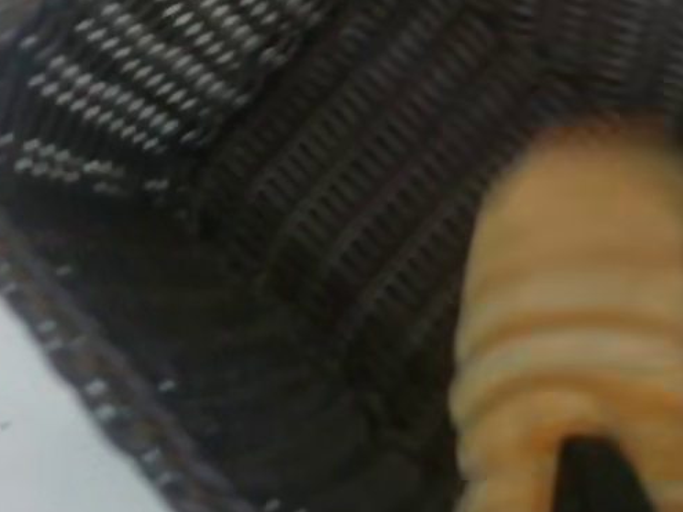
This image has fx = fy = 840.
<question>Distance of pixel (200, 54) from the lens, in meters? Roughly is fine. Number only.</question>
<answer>0.28</answer>
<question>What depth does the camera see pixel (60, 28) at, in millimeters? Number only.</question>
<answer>243</answer>
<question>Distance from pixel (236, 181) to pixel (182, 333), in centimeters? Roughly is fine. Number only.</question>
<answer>9</answer>
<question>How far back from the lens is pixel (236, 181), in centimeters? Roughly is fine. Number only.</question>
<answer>31</answer>
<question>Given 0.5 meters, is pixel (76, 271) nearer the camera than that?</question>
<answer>Yes.</answer>
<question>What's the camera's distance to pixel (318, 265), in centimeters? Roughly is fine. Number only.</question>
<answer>30</answer>
